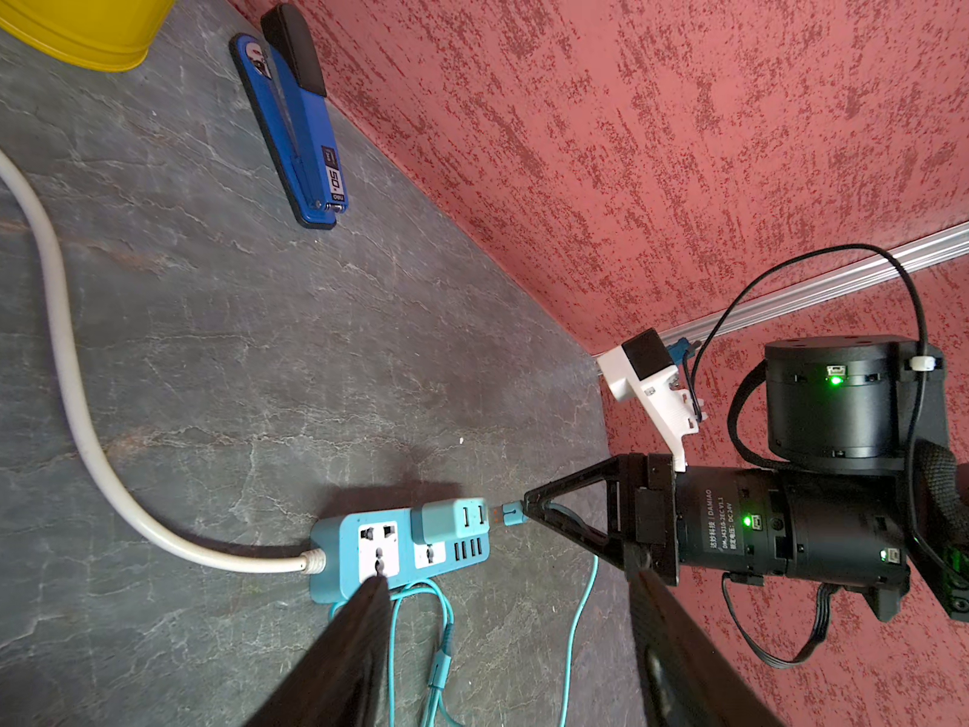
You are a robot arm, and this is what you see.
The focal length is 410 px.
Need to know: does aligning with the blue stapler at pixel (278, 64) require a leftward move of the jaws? yes
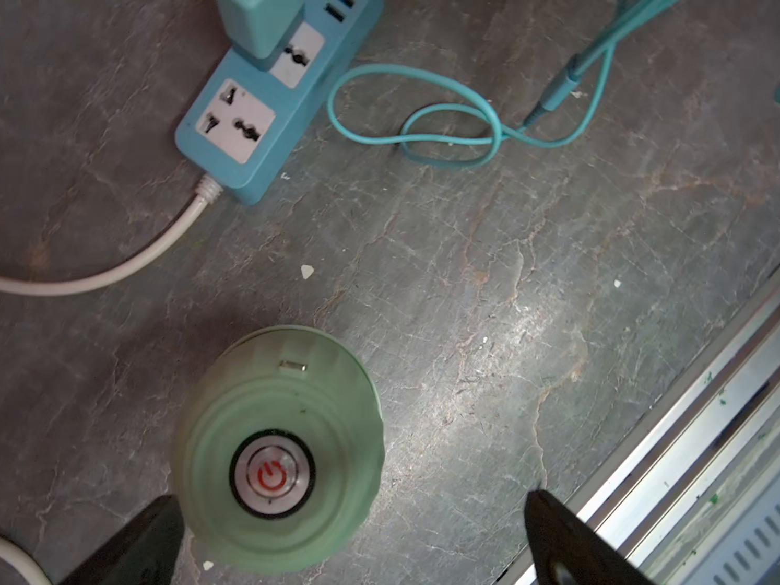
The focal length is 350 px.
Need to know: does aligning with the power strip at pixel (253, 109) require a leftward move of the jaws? yes
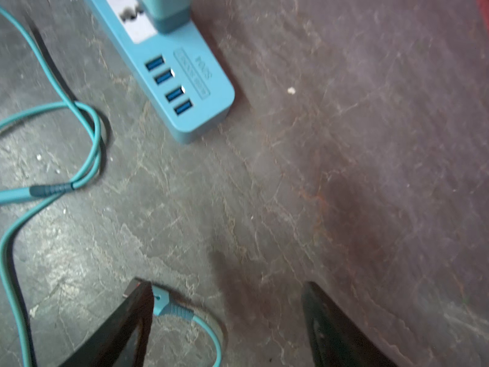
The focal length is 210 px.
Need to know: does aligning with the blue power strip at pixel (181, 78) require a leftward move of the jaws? yes
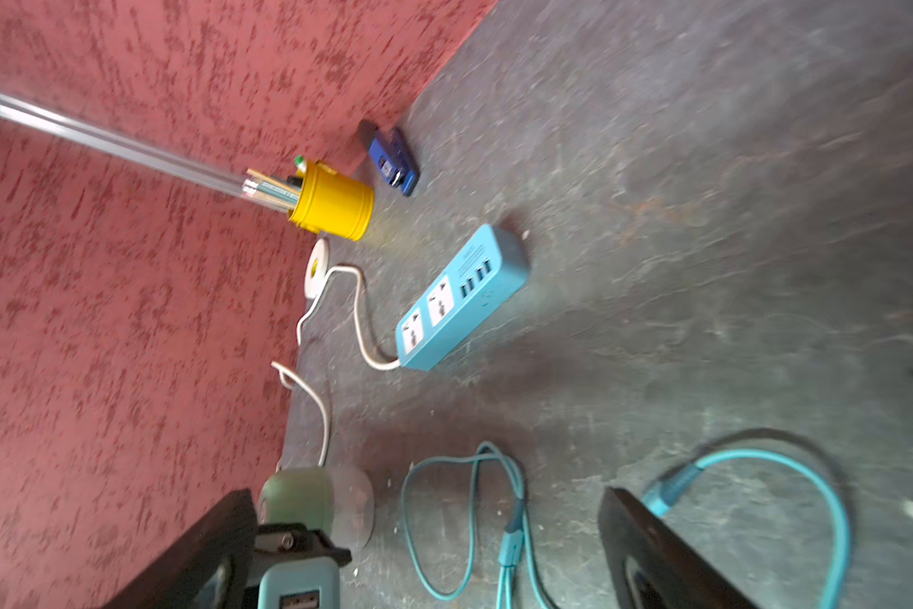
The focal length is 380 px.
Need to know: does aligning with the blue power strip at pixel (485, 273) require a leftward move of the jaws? no
